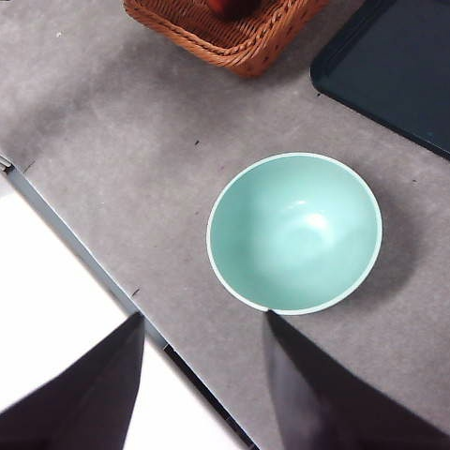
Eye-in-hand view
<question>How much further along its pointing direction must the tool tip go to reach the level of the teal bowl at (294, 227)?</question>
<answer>0.220 m</answer>
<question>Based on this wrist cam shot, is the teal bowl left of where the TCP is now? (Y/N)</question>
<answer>N</answer>
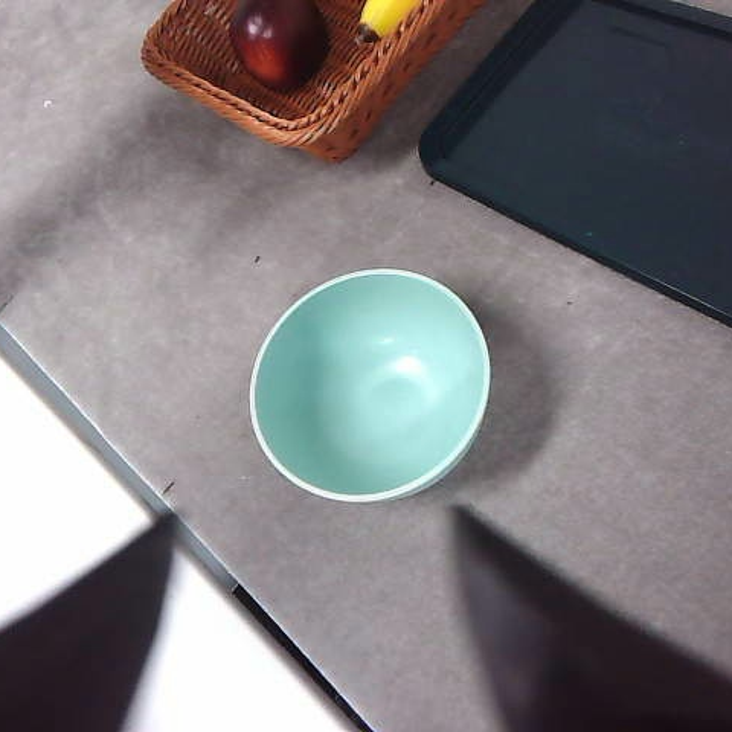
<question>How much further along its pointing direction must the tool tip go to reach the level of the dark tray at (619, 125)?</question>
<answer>0.309 m</answer>
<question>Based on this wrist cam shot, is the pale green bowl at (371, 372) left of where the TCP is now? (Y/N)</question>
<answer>N</answer>
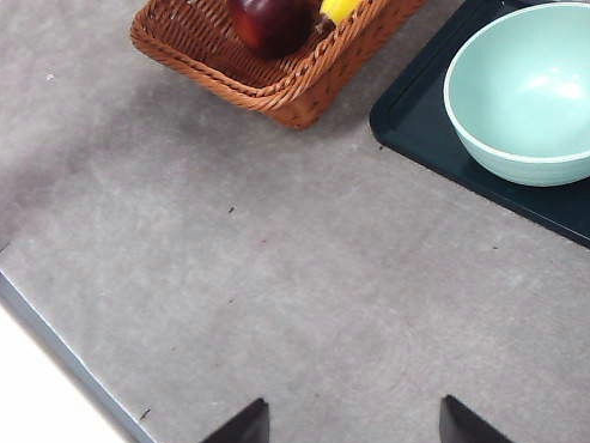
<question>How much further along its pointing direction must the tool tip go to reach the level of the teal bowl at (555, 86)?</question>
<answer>0.284 m</answer>
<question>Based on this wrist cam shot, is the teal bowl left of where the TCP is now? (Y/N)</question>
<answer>N</answer>
